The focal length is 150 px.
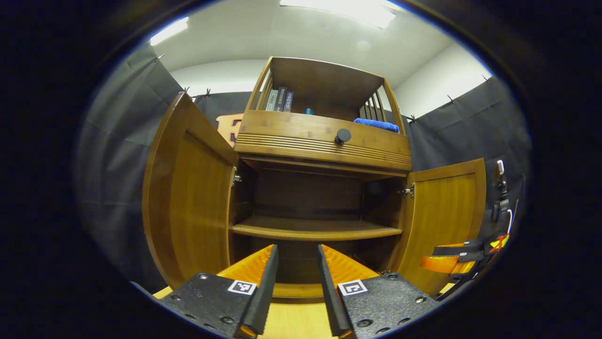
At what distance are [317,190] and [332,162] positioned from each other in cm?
34.1

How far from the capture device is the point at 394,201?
469mm

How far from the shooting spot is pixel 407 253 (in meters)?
0.314

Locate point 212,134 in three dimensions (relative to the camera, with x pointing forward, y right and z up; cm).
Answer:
(22.1, -15.1, 7.1)

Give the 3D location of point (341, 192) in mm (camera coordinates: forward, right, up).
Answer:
(726, 204, -122)

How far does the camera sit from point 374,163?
38.8cm

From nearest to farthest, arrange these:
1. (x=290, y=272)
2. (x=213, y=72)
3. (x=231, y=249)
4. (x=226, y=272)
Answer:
(x=226, y=272), (x=231, y=249), (x=290, y=272), (x=213, y=72)

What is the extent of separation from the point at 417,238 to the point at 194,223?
545 millimetres

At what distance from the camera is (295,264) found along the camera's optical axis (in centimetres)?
60.6

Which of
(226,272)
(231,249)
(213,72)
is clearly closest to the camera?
(226,272)

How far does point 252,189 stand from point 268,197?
0.313 feet

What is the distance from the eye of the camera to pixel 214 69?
121.0 cm

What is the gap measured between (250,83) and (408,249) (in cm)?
184.1

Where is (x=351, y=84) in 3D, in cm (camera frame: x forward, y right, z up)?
(60.8, 25.3, 49.0)

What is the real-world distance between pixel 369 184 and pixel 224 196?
635mm

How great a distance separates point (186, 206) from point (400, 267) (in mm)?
598

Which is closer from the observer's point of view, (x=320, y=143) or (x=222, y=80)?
(x=320, y=143)

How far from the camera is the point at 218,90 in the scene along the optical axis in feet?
3.918

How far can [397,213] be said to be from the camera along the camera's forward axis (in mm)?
437

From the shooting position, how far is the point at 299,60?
0.469 meters

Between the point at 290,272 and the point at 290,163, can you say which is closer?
the point at 290,163

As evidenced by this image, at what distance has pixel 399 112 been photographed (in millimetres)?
475
